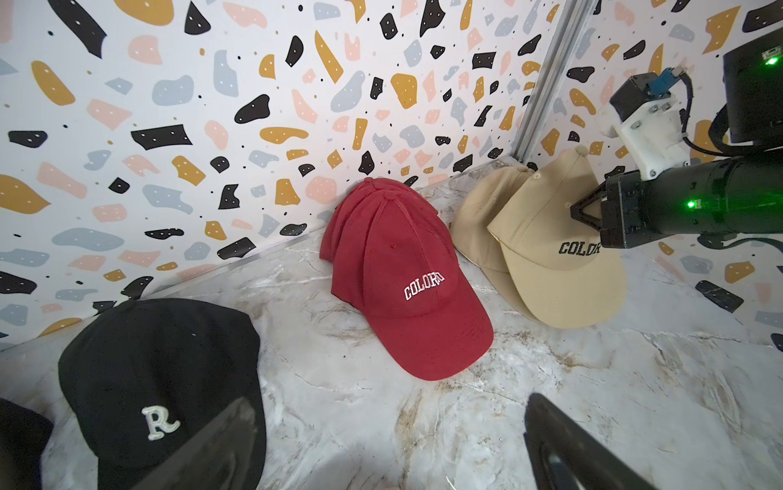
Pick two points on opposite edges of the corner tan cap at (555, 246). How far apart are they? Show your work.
True size: about 21.0 cm
Edge pixels: (533, 175), (581, 326)
Size in pixels = sqrt((581 - 533)^2 + (326 - 175)^2) = 158 px
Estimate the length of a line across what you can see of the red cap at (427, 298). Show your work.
True size: about 24.5 cm
Edge pixels: (349, 215), (481, 355)
Size in pixels = sqrt((481 - 349)^2 + (355 - 215)^2) = 192 px
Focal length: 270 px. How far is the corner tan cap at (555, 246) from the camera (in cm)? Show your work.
Depth = focal length * true size / size in pixels = 270 * 21.0 / 158 = 35.9 cm
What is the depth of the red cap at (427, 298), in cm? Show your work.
Depth = focal length * true size / size in pixels = 270 * 24.5 / 192 = 34.5 cm
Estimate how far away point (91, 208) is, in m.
0.328
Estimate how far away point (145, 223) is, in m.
0.368
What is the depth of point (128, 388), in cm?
26.1
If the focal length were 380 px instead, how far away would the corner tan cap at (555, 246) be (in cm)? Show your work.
Depth = focal length * true size / size in pixels = 380 * 21.0 / 158 = 50.5 cm
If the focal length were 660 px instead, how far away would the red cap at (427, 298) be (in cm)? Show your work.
Depth = focal length * true size / size in pixels = 660 * 24.5 / 192 = 84.2 cm
